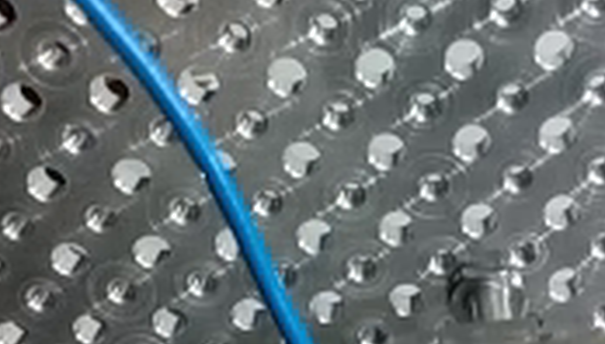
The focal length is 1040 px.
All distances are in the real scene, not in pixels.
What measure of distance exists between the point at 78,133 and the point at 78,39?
23mm

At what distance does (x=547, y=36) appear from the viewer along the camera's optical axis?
23.0 centimetres

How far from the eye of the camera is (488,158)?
9.54 inches

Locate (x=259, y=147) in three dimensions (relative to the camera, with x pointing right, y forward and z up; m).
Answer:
(-0.010, 0.248, 0.006)

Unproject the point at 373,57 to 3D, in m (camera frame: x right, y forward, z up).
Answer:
(0.016, 0.236, 0.025)

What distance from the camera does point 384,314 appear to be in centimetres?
26.1

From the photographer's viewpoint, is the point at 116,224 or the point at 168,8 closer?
the point at 168,8

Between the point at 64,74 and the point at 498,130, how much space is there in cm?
9.8

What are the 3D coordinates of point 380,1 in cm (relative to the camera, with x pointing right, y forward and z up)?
(1.7, 23.1, 3.7)

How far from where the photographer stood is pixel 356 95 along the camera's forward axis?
0.240m

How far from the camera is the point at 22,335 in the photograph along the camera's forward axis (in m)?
0.276

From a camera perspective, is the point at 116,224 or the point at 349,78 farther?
the point at 116,224

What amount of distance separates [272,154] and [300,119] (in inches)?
0.43

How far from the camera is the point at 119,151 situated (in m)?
0.251

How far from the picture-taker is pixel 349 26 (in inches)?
9.23

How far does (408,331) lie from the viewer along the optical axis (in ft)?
0.861

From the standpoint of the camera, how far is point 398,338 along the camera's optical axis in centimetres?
26.1

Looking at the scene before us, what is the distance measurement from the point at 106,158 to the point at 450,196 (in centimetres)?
8.1

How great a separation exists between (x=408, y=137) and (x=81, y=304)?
0.093 meters

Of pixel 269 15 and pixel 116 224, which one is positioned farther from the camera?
pixel 116 224

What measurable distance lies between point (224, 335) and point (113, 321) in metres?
0.028
